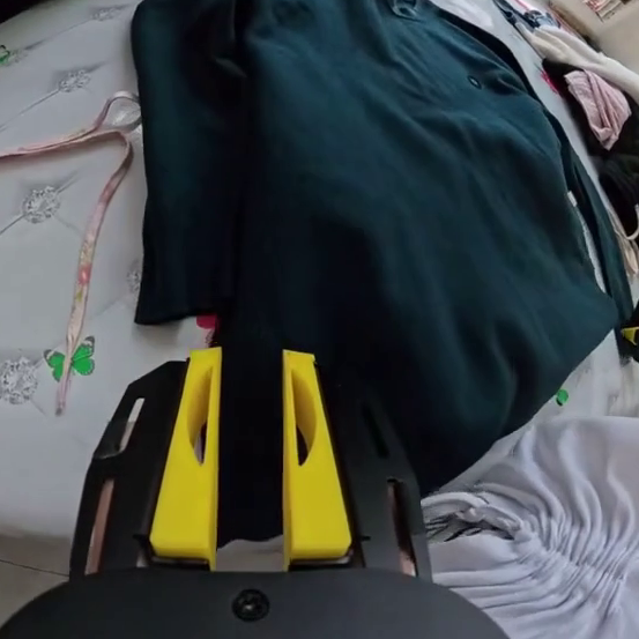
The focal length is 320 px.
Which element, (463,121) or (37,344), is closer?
(37,344)

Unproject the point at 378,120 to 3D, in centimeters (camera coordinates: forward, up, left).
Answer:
(28.8, 19.3, -6.4)

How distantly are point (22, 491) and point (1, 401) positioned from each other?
0.227ft

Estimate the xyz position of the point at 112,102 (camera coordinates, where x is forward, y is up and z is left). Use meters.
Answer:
(0.221, 0.207, 0.176)

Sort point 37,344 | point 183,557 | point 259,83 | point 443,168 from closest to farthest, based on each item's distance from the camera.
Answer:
1. point 183,557
2. point 37,344
3. point 259,83
4. point 443,168

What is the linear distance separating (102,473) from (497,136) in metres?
0.489

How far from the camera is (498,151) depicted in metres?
0.344

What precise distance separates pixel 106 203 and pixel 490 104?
0.488m

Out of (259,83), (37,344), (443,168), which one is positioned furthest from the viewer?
(443,168)

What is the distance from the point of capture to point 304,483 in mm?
71

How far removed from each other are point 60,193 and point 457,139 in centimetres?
39.3

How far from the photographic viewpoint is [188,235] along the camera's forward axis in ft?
0.672

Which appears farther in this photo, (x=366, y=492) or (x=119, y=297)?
(x=119, y=297)

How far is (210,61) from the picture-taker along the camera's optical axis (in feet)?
0.756

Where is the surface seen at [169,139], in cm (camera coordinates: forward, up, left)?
(21.2, 14.2, 10.8)

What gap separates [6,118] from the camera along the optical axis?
0.182 metres

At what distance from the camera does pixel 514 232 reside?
322mm

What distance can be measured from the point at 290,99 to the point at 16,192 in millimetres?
242

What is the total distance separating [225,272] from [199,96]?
0.166 metres

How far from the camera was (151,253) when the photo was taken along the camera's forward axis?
201 mm

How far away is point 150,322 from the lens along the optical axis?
0.200 m

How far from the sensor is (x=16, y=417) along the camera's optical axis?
0.152 m
